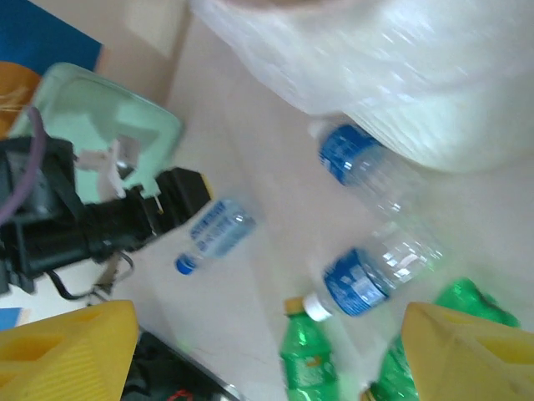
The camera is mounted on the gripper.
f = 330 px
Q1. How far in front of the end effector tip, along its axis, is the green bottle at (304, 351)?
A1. 17.3 cm

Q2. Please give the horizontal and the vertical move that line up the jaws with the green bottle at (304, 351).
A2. Right 4.0 cm, down 23.1 cm

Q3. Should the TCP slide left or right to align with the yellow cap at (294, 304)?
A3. Right

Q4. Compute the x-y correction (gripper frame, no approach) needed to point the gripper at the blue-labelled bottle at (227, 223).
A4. Left 5.7 cm, down 16.0 cm

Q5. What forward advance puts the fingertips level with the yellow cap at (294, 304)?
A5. 21.8 cm

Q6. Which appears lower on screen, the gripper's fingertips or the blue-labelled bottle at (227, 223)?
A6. The gripper's fingertips

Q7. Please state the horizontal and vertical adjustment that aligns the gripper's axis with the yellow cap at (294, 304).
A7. Right 3.0 cm, down 20.8 cm

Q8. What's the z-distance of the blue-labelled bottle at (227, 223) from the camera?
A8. 45.5 cm

